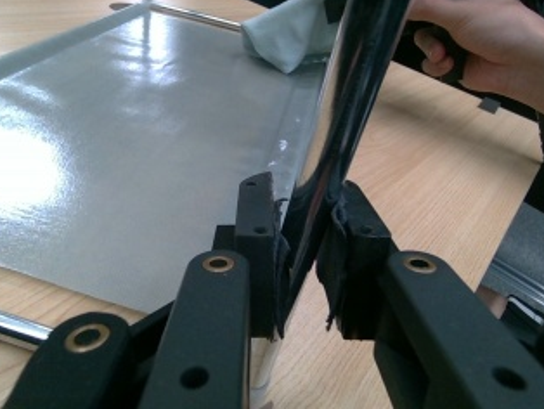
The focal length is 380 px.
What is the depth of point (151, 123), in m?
0.287
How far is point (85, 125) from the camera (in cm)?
26.9
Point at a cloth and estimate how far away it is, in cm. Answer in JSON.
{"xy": [290, 33], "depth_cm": 39.9}
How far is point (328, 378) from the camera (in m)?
0.158
